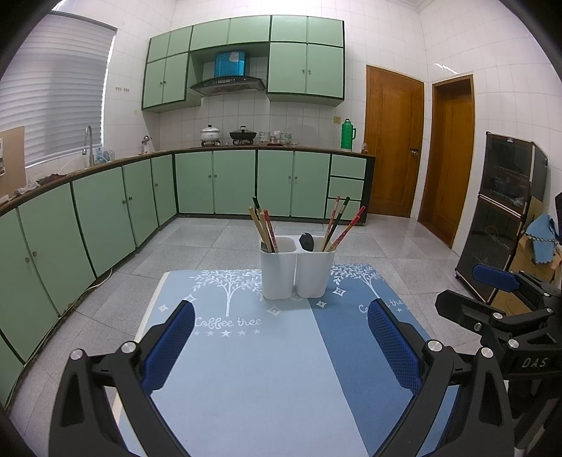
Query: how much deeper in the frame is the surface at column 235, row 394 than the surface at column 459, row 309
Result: ~0.16 m
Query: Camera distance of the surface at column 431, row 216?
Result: ~2.45 m
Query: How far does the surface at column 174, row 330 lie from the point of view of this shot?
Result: ~0.08 m
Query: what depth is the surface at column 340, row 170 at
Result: ~2.01 m
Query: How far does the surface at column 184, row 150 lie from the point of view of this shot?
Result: ~1.98 m
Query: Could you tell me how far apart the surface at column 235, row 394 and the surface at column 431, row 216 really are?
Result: ~3.13 m
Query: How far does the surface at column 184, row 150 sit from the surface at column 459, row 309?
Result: ~2.41 m
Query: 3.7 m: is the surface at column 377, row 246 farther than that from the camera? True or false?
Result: false
